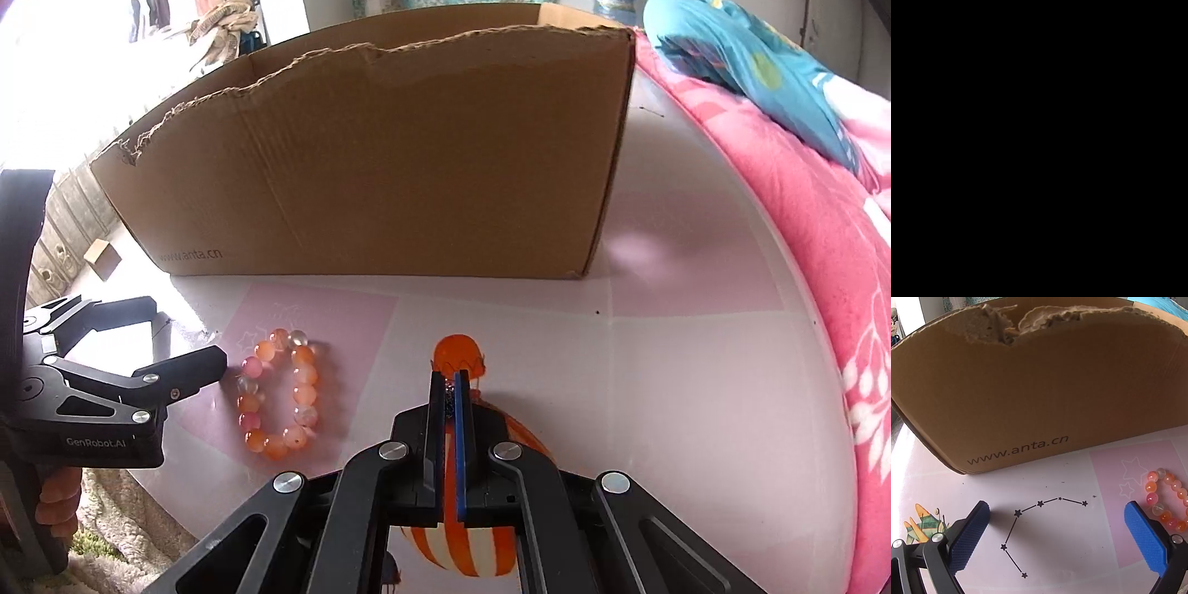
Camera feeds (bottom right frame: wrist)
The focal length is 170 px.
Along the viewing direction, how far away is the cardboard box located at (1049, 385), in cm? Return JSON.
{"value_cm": 7.6}
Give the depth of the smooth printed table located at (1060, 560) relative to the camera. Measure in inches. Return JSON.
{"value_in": 3.5}
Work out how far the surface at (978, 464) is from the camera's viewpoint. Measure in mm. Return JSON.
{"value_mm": 119}
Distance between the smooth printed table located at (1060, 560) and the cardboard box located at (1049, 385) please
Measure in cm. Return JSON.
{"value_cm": 10.5}
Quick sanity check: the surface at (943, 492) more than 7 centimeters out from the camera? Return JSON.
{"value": true}
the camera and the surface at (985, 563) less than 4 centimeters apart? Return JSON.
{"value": false}
